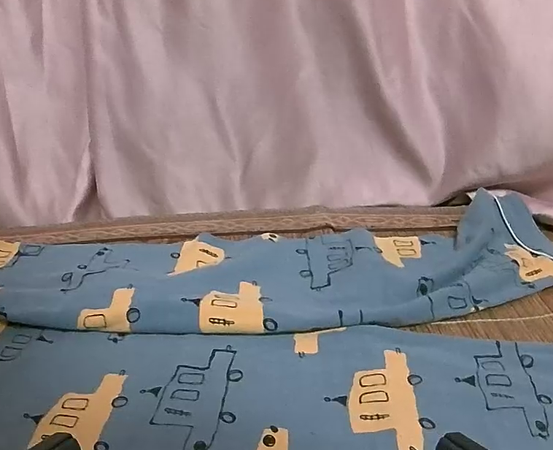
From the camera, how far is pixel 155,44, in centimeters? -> Roughly 49.2 cm from the viewpoint.
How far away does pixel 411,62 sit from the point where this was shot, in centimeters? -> I'd say 51.1 cm.
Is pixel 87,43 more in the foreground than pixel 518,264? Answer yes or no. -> No.
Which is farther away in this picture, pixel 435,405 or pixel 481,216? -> Pixel 481,216 is more distant.
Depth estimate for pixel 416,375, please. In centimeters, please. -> Depth: 30.3 cm.
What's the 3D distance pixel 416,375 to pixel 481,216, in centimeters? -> They're about 23.9 cm apart.
